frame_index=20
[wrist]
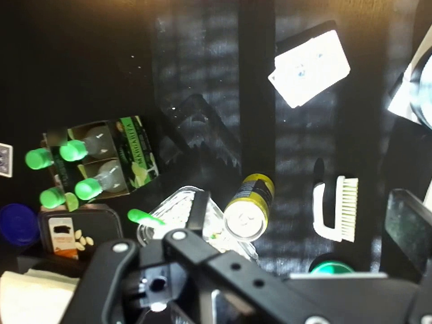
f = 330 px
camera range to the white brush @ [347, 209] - 19.1 inches
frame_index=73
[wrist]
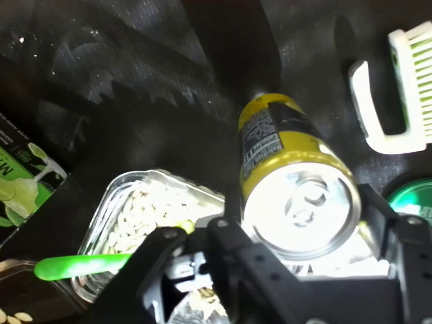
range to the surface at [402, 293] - 3.1 inches
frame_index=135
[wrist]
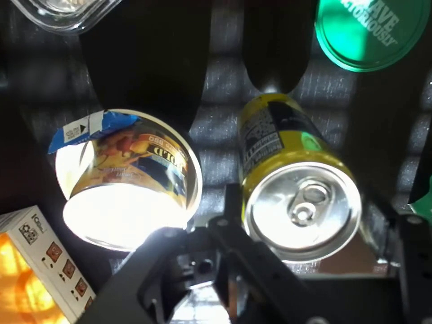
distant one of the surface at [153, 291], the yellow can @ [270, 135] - The yellow can @ [270, 135]
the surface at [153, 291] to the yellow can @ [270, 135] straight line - 4.2 inches
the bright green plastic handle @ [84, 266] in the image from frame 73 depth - 10.9 inches
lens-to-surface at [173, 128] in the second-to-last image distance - 12.0 inches
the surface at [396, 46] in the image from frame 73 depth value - 9.3 inches
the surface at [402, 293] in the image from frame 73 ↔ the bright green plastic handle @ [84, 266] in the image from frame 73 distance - 10.1 inches
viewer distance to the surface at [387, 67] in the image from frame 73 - 10.7 inches
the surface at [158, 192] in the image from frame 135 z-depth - 8.5 inches
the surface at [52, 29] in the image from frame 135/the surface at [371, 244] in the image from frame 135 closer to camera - The surface at [371, 244] in the image from frame 135
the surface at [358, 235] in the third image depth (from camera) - 13.4 inches
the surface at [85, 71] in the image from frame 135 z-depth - 11.5 inches
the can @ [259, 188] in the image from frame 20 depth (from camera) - 18.3 inches
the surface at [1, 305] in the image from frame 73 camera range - 15.9 inches
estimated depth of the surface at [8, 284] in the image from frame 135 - 13.0 inches
